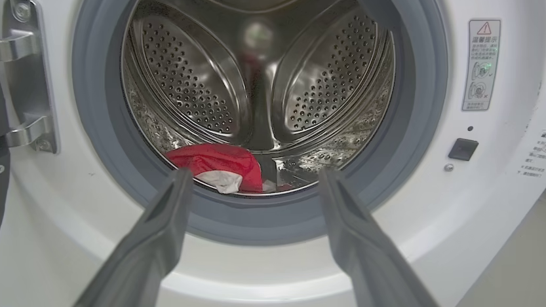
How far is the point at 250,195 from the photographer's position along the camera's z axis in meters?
0.458

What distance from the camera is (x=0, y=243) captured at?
0.360 meters

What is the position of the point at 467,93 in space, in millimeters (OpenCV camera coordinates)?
(180, -55, 302)

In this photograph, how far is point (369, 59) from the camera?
694 millimetres

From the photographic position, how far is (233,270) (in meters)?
0.413

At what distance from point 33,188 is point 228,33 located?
0.441 meters

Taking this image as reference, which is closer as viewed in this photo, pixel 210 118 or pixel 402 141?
pixel 402 141

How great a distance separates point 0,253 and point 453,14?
1.778ft

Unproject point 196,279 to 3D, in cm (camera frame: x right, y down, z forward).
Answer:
(-9.9, 16.4, 41.3)

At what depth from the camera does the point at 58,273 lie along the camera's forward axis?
38.6 cm

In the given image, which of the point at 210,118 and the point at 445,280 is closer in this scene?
the point at 445,280

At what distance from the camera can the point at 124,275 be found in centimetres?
7.1

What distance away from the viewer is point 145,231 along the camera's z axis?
8.2 cm

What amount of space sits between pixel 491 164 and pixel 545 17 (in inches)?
5.55

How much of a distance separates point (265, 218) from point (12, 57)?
29.7 cm

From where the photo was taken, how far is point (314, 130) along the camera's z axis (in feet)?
2.472

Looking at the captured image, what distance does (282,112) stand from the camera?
72.7 centimetres

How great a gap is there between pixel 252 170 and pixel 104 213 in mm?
199

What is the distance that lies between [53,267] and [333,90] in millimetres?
595

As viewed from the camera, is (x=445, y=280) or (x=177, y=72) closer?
(x=445, y=280)

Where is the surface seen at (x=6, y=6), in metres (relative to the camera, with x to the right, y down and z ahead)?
(-0.218, -0.122, 0.252)
